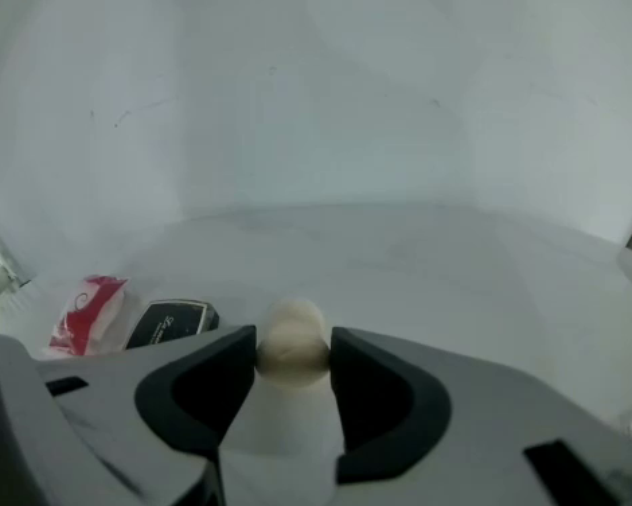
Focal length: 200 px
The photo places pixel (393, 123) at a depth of 18.7 cm.
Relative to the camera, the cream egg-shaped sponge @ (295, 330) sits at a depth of 10.1 cm.
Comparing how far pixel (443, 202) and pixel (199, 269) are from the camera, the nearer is pixel (199, 269).
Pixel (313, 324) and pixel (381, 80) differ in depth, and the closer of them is pixel (313, 324).
